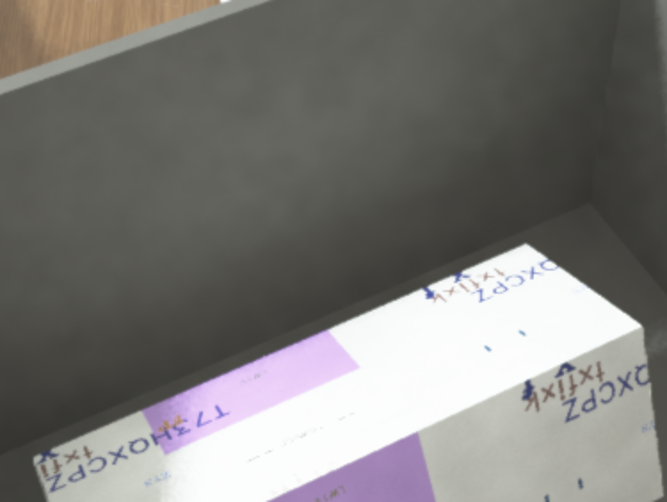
shallower of the point at column 15, row 244 and the point at column 657, row 218 ... the point at column 15, row 244
depth of the point at column 102, row 437 ... 398 mm
lens-to-box at column 351, row 486 distance ... 358 mm
